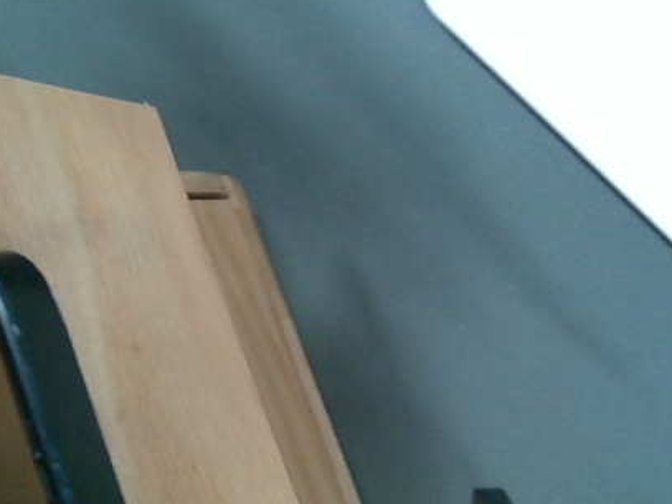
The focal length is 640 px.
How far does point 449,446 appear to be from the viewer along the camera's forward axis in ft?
1.22

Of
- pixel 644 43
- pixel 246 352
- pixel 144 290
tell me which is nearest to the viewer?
pixel 144 290

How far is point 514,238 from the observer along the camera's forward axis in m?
0.35

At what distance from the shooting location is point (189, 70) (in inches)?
17.60

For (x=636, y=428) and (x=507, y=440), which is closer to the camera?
(x=636, y=428)

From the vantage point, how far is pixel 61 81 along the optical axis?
50.7 centimetres

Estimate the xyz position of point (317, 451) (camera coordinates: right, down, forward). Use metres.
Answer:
(-0.011, 0.123, 0.384)

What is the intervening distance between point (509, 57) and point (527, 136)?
0.04m

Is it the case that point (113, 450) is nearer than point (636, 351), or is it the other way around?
point (113, 450)

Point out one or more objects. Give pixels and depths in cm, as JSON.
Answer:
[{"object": "handle", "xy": [48, 380], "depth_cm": 11.9}]

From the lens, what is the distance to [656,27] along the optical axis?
1.019 feet

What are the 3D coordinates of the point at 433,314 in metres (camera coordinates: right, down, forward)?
(0.057, 0.037, 0.373)

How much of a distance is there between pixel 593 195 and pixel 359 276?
14.1 centimetres

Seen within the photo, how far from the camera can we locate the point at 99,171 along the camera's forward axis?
0.693 feet

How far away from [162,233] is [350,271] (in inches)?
7.44

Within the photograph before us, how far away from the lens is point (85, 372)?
0.579ft

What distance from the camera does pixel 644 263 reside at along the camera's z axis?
0.32 metres

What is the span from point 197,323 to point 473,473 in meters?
0.22
